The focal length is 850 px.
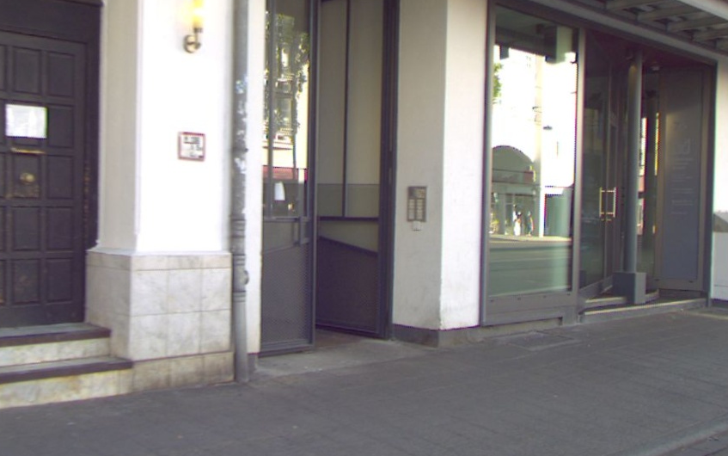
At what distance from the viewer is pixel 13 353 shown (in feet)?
17.5

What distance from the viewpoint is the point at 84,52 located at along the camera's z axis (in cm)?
604

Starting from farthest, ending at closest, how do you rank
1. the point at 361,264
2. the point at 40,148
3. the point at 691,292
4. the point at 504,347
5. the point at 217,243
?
the point at 691,292
the point at 361,264
the point at 504,347
the point at 217,243
the point at 40,148

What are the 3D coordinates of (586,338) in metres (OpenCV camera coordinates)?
(2.20, 1.08, 9.22)

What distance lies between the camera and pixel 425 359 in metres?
7.74

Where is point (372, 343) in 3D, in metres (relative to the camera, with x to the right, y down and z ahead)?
(0.06, 1.07, 8.40)

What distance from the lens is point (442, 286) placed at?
857 cm

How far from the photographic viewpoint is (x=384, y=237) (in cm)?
888

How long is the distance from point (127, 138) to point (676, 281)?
385 inches

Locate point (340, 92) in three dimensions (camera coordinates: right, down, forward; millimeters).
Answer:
(-280, -1425, 9441)

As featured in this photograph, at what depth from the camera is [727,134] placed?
13.5 metres

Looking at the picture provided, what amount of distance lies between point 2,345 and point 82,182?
1355 mm

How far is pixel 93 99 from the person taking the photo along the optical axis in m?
6.09

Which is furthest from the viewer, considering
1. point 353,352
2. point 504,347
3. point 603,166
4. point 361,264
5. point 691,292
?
point 603,166

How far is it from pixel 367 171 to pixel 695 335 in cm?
401

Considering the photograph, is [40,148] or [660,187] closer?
[40,148]

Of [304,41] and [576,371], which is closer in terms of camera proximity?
[576,371]

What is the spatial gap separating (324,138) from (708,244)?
21.6 ft

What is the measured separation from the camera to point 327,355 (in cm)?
758

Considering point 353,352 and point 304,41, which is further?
point 304,41

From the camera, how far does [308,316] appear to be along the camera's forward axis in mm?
9521

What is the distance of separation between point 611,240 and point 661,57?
2.75 m

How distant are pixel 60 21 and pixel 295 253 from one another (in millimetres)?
2986
